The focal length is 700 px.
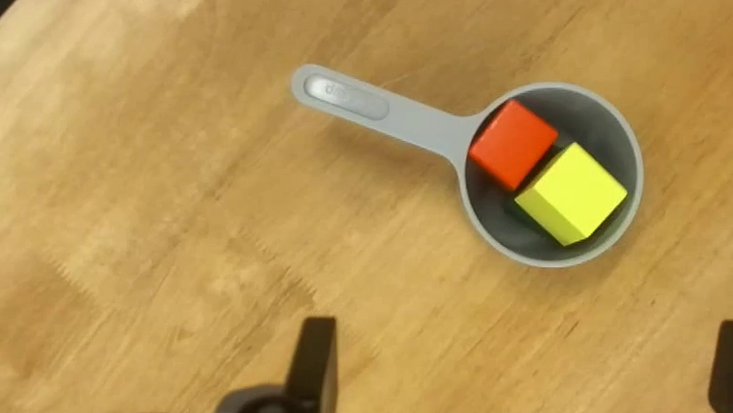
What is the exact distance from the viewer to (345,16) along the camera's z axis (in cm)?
38.8

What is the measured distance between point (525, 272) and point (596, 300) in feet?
0.140

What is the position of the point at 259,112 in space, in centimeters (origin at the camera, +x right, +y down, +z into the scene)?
(-5.7, -5.0, 38.6)

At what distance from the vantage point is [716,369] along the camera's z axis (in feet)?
0.512

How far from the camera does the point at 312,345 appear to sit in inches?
5.48

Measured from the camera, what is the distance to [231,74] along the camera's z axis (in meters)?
0.387

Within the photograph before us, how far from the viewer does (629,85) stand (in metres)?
0.387

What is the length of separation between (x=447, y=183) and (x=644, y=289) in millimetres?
124

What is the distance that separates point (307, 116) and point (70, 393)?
197 millimetres

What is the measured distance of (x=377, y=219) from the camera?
38.4cm

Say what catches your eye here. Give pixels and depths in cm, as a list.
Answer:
- yellow block [571, 193]: 31.7 cm
- red block [513, 144]: 32.4 cm

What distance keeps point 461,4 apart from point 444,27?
0.015 metres

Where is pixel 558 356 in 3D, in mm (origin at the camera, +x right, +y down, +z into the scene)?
(107, 83, 381)

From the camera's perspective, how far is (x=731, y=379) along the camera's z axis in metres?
0.147

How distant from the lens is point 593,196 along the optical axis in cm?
31.7
